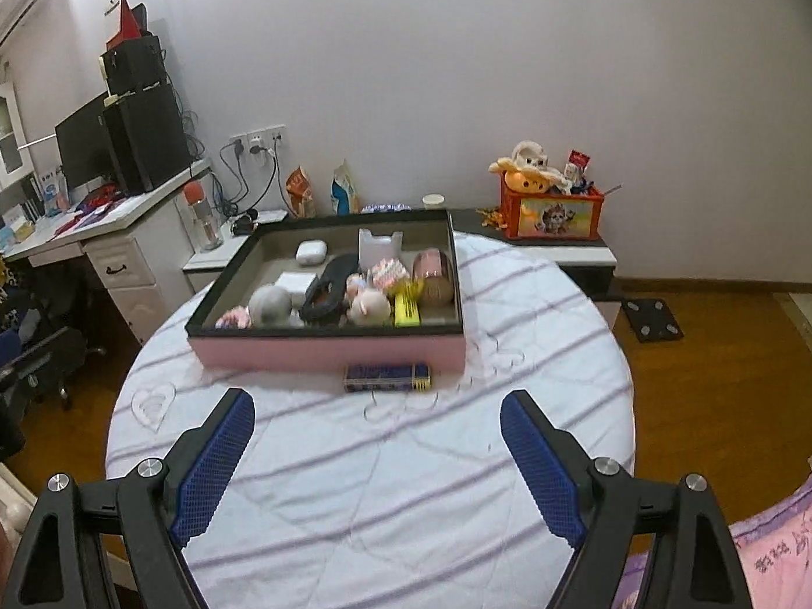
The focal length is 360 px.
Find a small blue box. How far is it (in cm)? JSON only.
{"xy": [386, 377], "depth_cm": 31.9}
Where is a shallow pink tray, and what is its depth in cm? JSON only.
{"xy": [323, 355], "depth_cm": 33.2}
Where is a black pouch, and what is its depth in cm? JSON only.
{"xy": [329, 282], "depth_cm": 41.3}
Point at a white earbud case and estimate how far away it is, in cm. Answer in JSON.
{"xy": [310, 251], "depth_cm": 49.6}
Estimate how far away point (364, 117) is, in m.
1.161
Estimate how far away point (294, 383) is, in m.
0.343
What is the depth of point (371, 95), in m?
1.107
